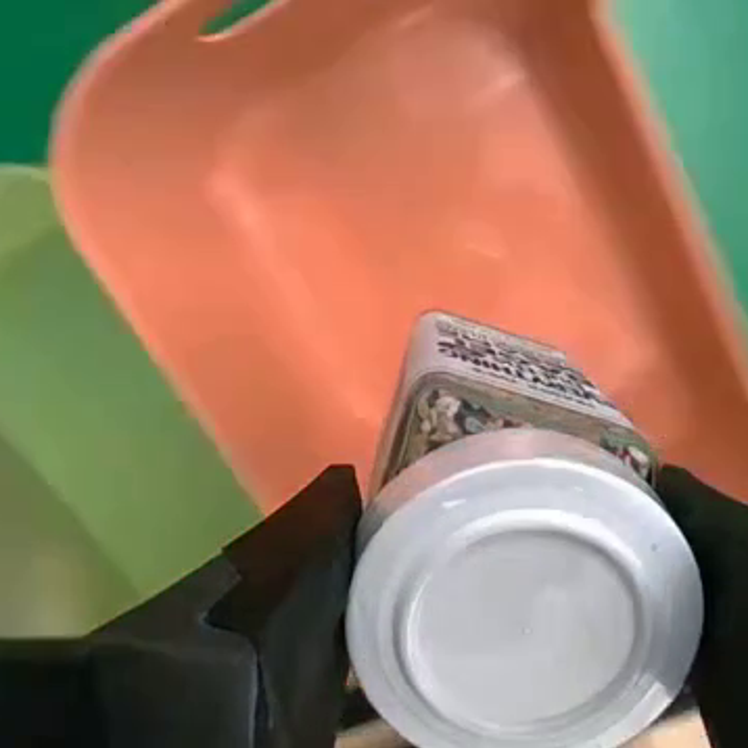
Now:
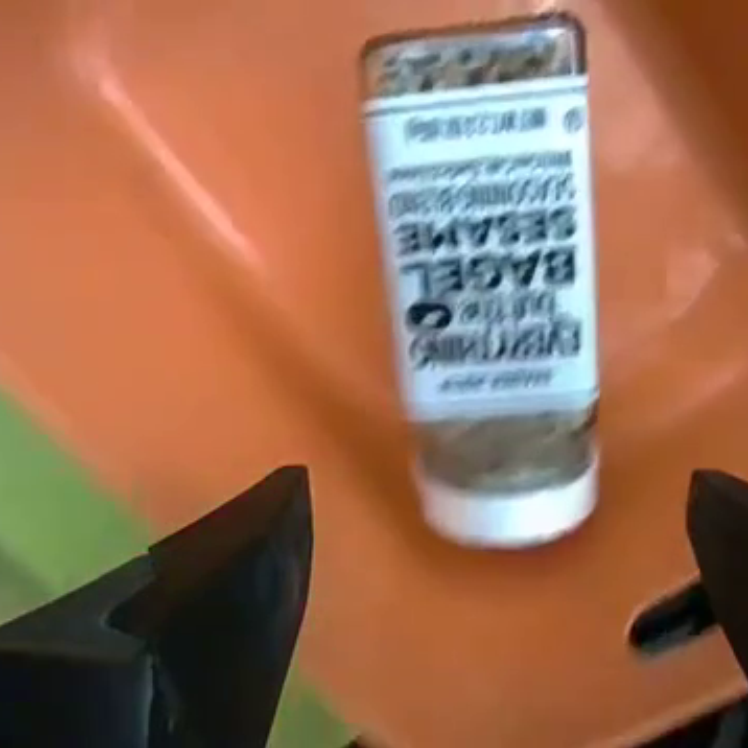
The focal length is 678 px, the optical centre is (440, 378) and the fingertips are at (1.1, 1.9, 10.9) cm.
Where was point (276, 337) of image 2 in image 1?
[335, 397]
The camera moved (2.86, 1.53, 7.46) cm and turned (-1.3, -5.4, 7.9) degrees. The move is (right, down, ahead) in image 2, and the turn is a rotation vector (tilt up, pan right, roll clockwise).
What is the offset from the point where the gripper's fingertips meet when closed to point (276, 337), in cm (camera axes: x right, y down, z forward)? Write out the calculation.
Same point in image 1: (335, 397)
Lens distortion: small
Without the rotation = (335, 397) rotated by (1.3, 5.4, -7.9) degrees = (402, 391)
Parallax in x = 402 - 276 = 126 px
Pixels from centre = 402 - 440 = -38 px
Depth = (focal length * move right - pixels from centre * move ahead) / parallax = (678 * 2.86 - (-38) * 7.46) / 126 = (1939.08 - (-283.48)) / 126 = 2222.56 / 126 = 17.6 cm
Right of the camera = (x - centre x) * depth / focal length = (276 - 440) * 17.6 / 678 = -4.3 cm
Down from the camera = (y - centre y) * depth / focal length = (337 - 378) * 17.6 / 678 = -1.1 cm
From the fingertips = (right, down, depth) - fingertips = (-4.3, -1.1, 17.6) - (1.1, 1.9, 10.9) = (-5.4, -3.0, 6.7) cm
Would the fingertips close on that exact spot? no
